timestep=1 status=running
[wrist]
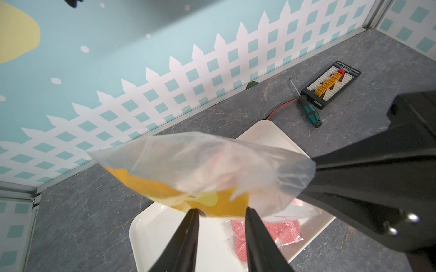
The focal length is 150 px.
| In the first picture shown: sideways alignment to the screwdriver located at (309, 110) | Right by 0.214 meters. |
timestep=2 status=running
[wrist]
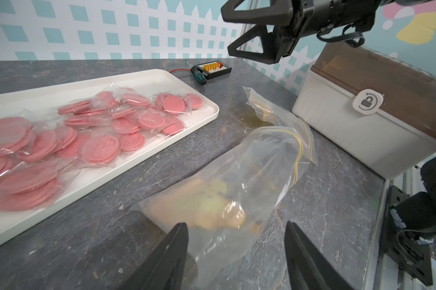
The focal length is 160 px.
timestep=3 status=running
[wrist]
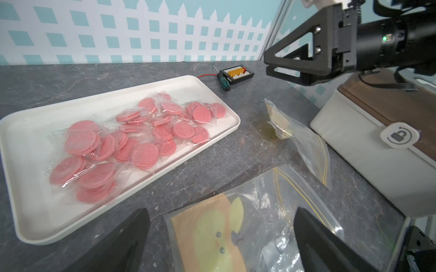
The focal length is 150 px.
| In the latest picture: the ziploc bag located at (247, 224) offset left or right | Right by 0.047 meters. |
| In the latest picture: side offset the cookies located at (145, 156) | Left by 0.128 meters. |
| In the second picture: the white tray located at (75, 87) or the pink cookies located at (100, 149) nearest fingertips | The pink cookies. |
